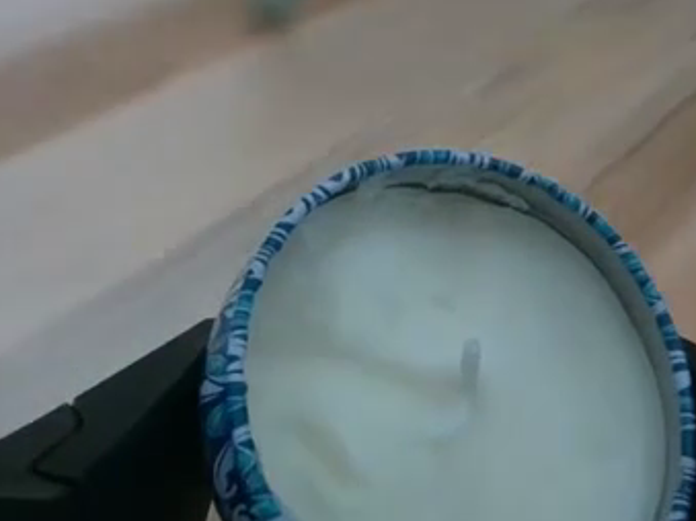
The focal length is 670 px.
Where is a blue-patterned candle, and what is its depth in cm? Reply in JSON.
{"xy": [450, 411], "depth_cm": 8.8}
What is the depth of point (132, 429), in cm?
6.9
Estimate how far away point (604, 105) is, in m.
0.270
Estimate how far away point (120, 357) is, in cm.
16.8
